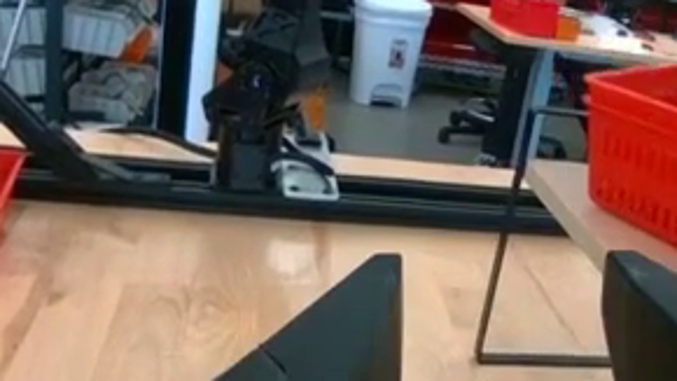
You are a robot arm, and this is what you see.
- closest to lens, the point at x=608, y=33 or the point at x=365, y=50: The point at x=608, y=33
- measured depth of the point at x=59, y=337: 49 centimetres
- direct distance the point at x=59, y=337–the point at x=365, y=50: 328 centimetres
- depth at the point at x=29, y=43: 266 centimetres
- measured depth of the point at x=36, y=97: 272 centimetres
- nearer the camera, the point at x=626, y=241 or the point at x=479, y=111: The point at x=626, y=241
